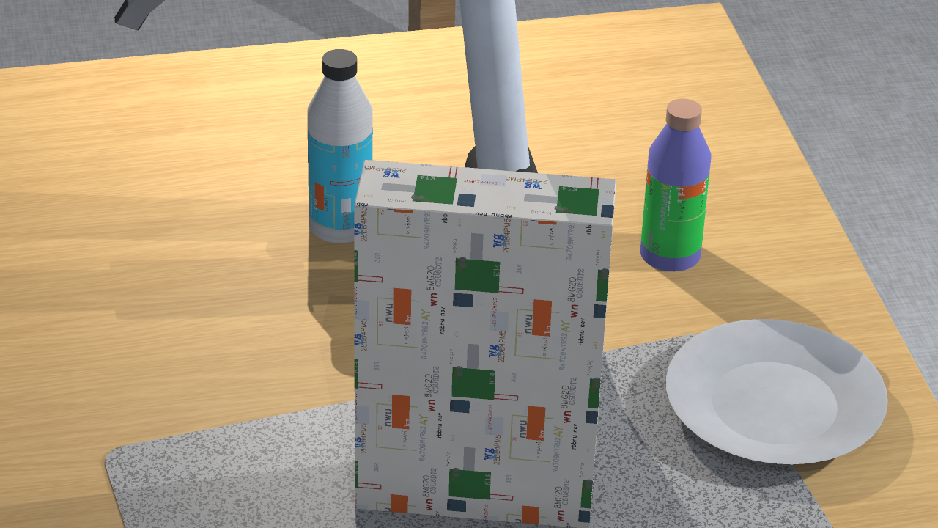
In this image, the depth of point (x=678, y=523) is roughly 6.5 feet.
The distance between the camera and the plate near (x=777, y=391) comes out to 6.8 feet.
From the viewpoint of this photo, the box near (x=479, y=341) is 6.1 feet away.
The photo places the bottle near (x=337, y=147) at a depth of 7.1 feet.
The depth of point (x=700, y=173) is 7.1 feet.
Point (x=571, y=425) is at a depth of 6.2 feet.
